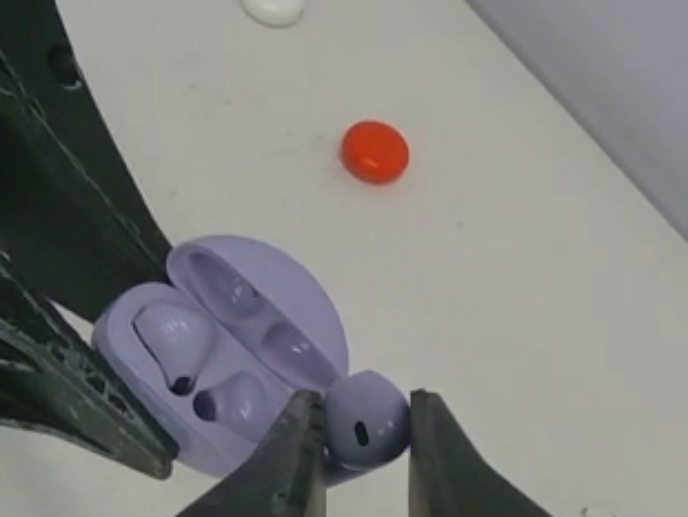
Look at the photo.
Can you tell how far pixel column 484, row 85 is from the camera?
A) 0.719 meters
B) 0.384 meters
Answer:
A) 0.719 meters
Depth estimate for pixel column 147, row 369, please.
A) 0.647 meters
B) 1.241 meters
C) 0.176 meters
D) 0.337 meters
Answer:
C) 0.176 meters
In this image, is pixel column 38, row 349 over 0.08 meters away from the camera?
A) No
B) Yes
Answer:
B) Yes
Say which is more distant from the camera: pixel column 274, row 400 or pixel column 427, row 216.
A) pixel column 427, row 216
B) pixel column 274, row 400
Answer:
A) pixel column 427, row 216
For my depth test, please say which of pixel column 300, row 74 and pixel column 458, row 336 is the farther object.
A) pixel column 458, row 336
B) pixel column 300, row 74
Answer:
B) pixel column 300, row 74
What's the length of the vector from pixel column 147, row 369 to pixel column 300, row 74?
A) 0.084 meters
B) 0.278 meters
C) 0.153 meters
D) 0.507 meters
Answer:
D) 0.507 meters
